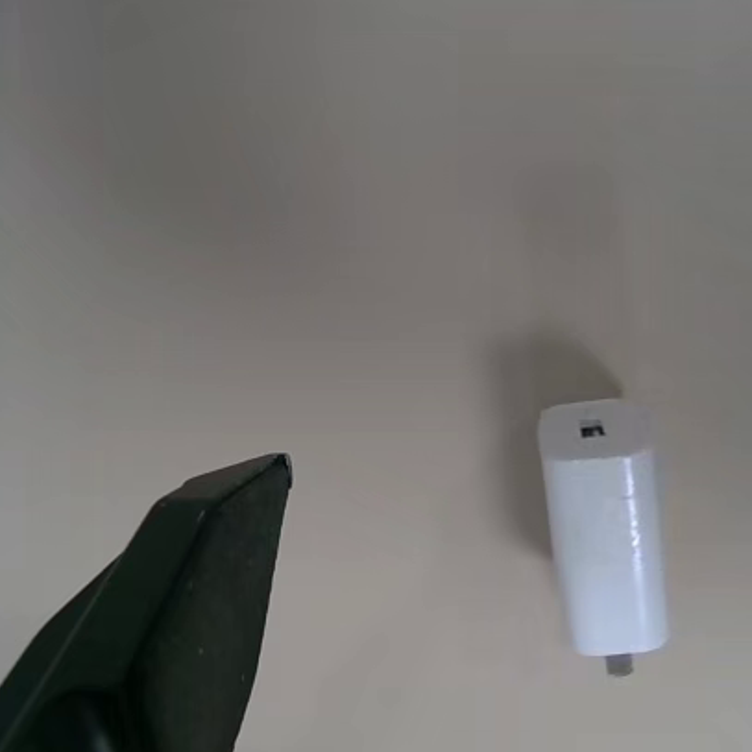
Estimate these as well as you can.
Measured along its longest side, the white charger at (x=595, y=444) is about 5.8 cm.
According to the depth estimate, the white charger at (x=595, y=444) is 14.3 cm from the camera.
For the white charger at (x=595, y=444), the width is 2.2 cm.
